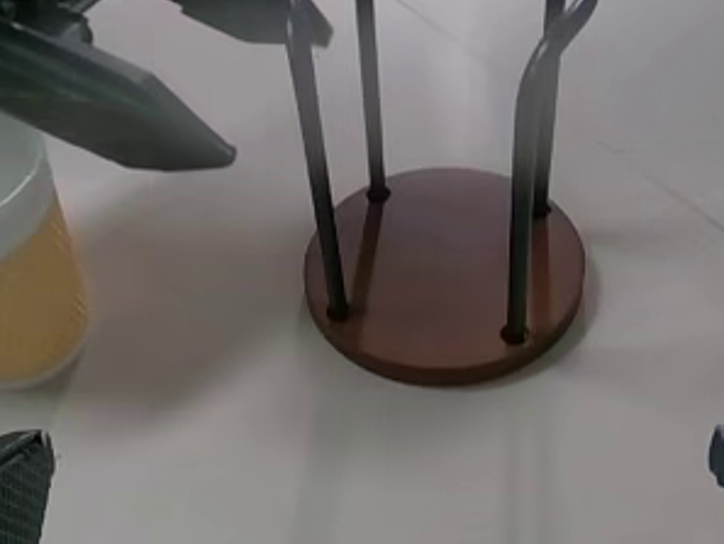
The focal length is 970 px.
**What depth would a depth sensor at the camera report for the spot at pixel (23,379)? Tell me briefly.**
It's 34.3 cm away.

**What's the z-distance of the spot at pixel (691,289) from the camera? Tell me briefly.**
Estimated at 35.8 cm.

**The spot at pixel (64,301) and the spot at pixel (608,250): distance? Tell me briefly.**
That's roughly 20.2 cm.

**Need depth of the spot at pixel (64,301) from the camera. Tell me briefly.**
33.8 cm, roughly.

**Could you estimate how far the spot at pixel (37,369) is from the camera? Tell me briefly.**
Roughly 34.2 cm from the viewpoint.

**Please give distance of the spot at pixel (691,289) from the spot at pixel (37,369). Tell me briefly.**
Around 23.9 cm.

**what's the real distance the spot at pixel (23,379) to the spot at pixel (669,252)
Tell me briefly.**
About 24.4 cm apart.

